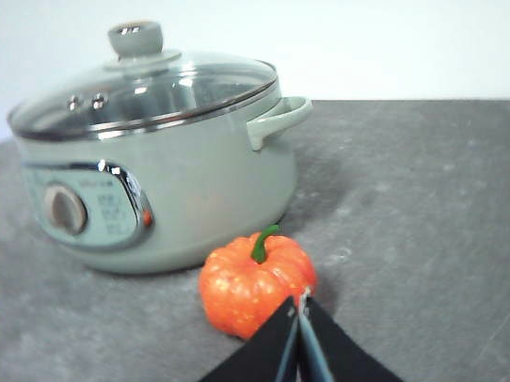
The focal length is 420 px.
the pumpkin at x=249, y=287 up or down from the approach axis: Down.
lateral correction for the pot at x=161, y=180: Left.
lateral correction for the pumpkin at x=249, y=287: Left.
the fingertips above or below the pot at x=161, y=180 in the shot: Below.
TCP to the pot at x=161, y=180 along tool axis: 19 centimetres.
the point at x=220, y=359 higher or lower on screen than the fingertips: Lower.
